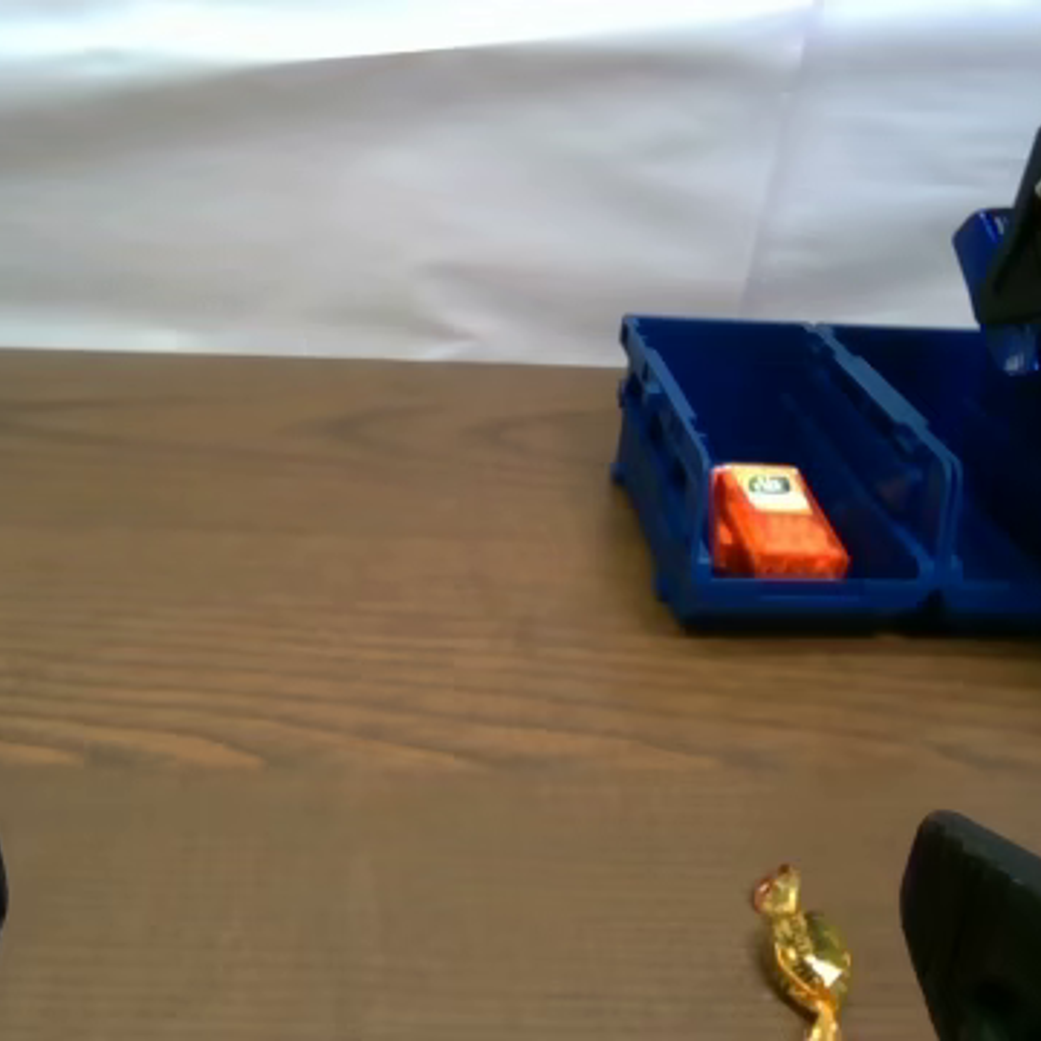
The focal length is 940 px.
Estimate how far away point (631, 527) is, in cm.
45.5
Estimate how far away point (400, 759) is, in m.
0.32
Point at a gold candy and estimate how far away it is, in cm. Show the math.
Location: (811, 958)
Endpoints: (774, 973), (837, 937)
Span in the image = √((837 - 774)² + (973 - 937)²) = 73 px
Real span ≈ 2.1 cm
Depth = focal length · real span / span in the image = 940 · 2.1 / 73 = 27.0 cm
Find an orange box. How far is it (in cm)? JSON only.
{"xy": [773, 533], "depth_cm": 37.4}
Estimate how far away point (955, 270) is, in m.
0.57
